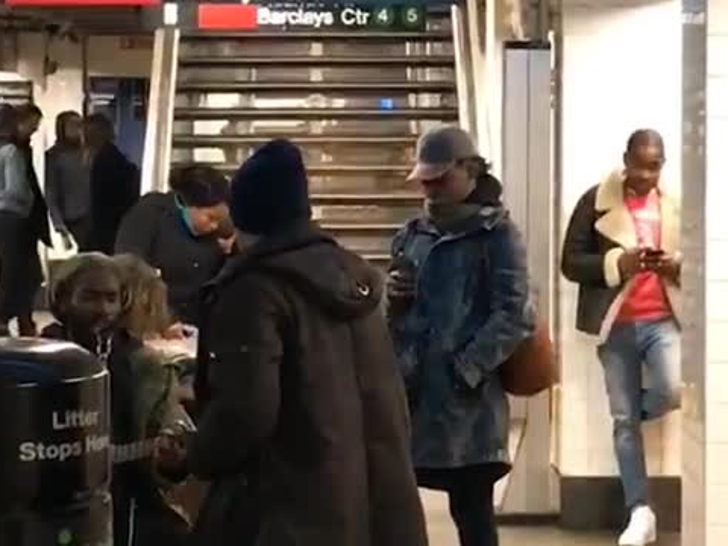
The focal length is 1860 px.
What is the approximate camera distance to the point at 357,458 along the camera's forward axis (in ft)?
12.5

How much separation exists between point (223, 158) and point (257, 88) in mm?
808

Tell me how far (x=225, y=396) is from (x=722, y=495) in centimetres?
261

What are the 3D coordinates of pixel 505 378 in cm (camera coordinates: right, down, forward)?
(43, 32, 568)

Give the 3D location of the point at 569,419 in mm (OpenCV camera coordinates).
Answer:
(869, 619, 7864)

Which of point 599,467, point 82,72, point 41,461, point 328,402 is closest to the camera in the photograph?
point 41,461

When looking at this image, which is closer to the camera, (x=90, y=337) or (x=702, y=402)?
(x=90, y=337)

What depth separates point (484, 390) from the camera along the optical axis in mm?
5632

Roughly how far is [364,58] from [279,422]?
34.2 ft

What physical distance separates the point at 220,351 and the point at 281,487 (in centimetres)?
31

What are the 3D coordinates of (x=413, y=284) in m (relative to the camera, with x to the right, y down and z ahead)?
(0.15, 0.04, 5.75)

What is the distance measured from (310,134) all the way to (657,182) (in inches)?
238

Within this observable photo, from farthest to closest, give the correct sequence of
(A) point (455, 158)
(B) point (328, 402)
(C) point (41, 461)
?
1. (A) point (455, 158)
2. (B) point (328, 402)
3. (C) point (41, 461)

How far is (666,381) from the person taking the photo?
24.2ft

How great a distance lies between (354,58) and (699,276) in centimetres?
833

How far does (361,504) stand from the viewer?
151 inches

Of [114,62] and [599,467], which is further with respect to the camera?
[114,62]

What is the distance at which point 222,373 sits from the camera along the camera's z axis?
3712mm

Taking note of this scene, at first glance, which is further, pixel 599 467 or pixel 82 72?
pixel 82 72

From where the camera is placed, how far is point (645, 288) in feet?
24.3

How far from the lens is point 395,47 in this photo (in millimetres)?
14397

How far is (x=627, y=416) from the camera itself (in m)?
7.38

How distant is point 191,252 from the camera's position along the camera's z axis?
24.7 ft
